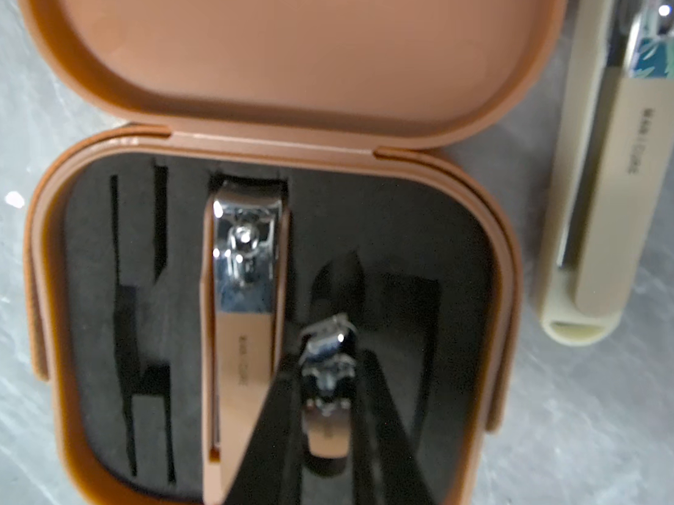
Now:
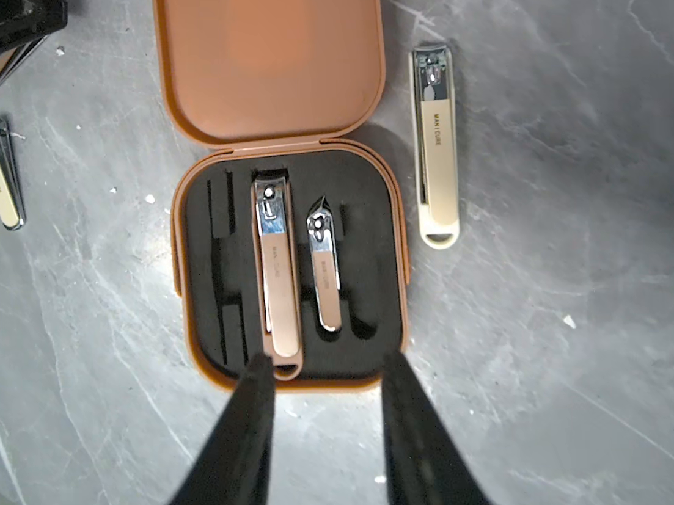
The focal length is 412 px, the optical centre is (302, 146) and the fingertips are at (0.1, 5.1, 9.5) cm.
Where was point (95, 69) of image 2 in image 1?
out of view
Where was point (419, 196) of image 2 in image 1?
[559, 253]
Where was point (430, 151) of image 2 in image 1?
[612, 182]
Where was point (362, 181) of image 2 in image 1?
[444, 237]
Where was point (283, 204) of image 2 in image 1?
[272, 254]
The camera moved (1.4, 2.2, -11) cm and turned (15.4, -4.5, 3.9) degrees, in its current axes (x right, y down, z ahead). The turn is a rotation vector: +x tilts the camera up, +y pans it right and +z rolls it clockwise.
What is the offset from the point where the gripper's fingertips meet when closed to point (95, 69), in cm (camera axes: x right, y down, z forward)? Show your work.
Match in image 1: out of view, so can't triangulate
Estimated depth: about 22.2 cm
Right of the camera: about -11.2 cm
Down from the camera: about -3.9 cm
Offset = (right, down, depth) - fingertips = (-11.2, -3.9, 22.2) - (0.1, 5.1, 9.5) = (-11.3, -9.0, 12.7) cm
If I closed now, would that point be between the fingertips? no
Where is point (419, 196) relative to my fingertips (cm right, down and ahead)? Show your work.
Match in image 1: (559, 253)
Lens distortion: small
With the camera's turn undone = (559, 253) rotated by (-15.4, 4.5, -3.9) degrees = (652, 371)
Disparity in x = 652 - 419 = 233 px
Pixels from centre = 652 - 302 = 350 px
Depth = (focal length * move right - pixels from centre * move ahead) / disparity = (412 * 1.4 - 350 * (-11)) / 233 = (576.8 - (-3850)) / 233 = 4426.8 / 233 = 19.0 cm
Right of the camera: about 5.4 cm
Down from the camera: about 2.1 cm
Offset = (right, down, depth) - fingertips = (5.4, 2.1, 19.0) - (0.1, 5.1, 9.5) = (5.3, -3.0, 9.5) cm
If I closed now, would that point be between the fingertips? no
